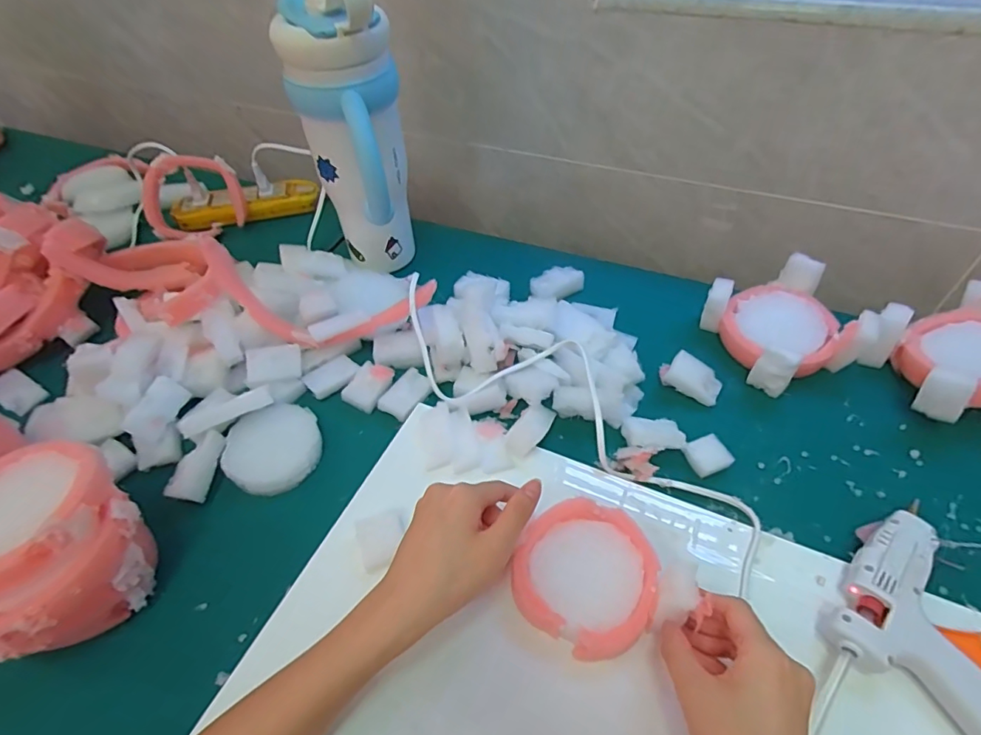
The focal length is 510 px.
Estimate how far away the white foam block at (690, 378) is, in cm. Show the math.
Edges: (662, 365), (718, 394)
Physical span: about 5.8 cm
Apparent span = sqrt((718 - 662)^2 + (394 - 365)^2) = 63 px
Distance = focal length * physical span / apparent span = 510 * 5.8 / 63 = 47.0 cm
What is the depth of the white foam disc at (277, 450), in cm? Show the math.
Edges: (221, 454), (322, 454)
Physical span: about 8.5 cm
Apparent span = 322 - 221 = 101 px
Distance = focal length * physical span / apparent span = 510 * 8.5 / 101 = 42.9 cm
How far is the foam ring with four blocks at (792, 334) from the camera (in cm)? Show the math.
Edges: (716, 278), (784, 390)
Physical span: about 12.5 cm
Apparent span = sqrt((784 - 716)^2 + (390 - 278)^2) = 131 px
Distance = focal length * physical span / apparent span = 510 * 12.5 / 131 = 48.7 cm
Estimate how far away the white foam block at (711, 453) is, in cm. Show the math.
Edges: (689, 465), (725, 446)
Physical span: about 3.3 cm
Apparent span = sqrt((725 - 689)^2 + (465 - 446)^2) = 41 px
Distance = focal length * physical span / apparent span = 510 * 3.3 / 41 = 41.0 cm
